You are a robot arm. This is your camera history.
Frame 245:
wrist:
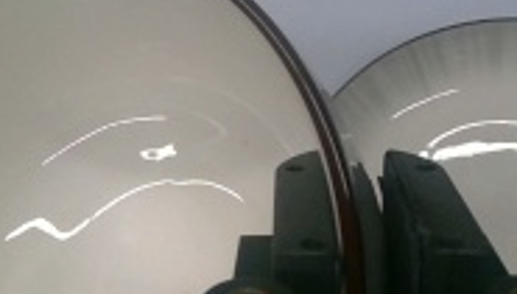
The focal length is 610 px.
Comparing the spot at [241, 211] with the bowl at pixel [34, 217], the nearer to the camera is the spot at [241, 211].
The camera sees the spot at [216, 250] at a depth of 14.3 centimetres.
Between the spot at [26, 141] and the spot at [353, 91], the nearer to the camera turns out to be the spot at [26, 141].
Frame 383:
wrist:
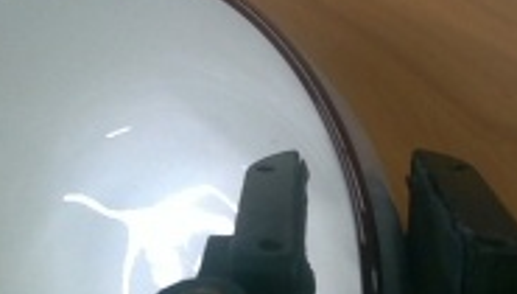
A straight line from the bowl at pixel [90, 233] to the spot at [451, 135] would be 8.7 centimetres long.
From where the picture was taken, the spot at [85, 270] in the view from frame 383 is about 15.0 centimetres away.
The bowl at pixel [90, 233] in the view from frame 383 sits 14.7 centimetres from the camera.
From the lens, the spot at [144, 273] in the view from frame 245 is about 15.4 centimetres away.
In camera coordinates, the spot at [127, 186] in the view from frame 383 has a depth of 14.3 centimetres.
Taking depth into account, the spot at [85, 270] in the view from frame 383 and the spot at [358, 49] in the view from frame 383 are 8.5 centimetres apart.
